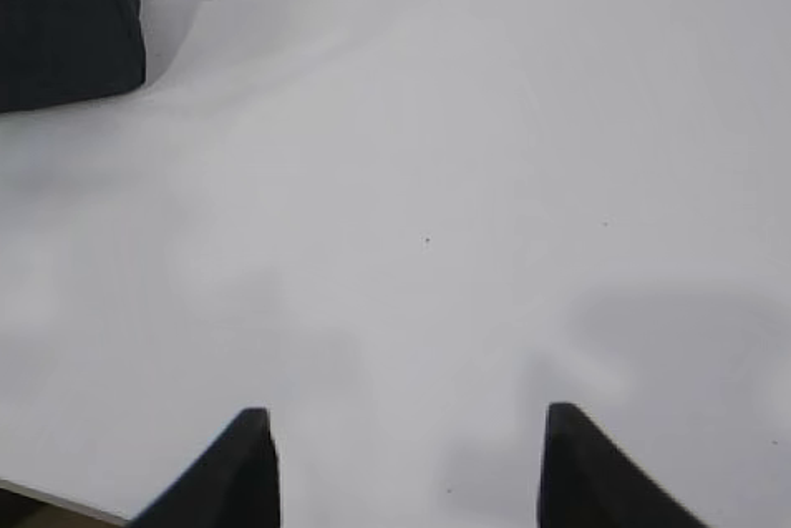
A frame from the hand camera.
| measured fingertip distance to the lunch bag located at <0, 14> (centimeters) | 41.6 |
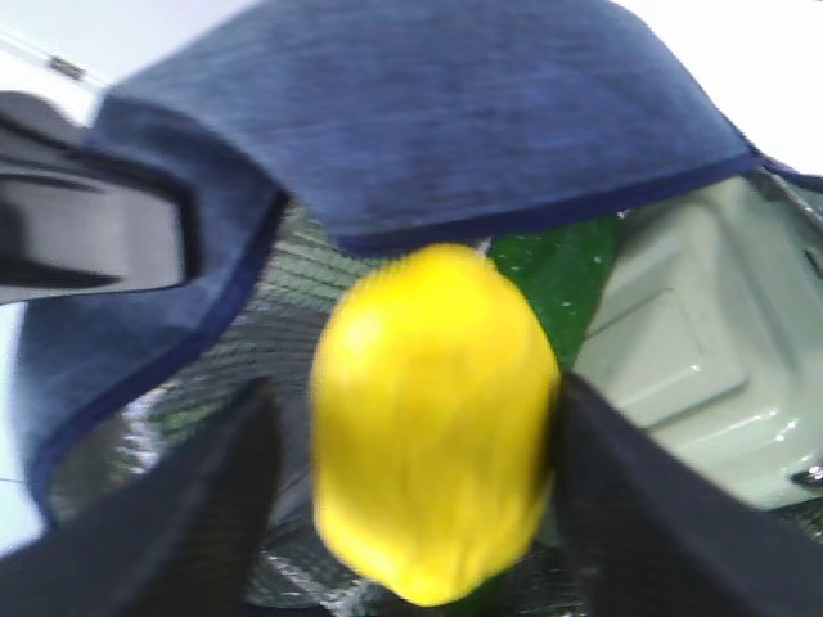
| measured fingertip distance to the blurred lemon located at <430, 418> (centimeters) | 1.9 |
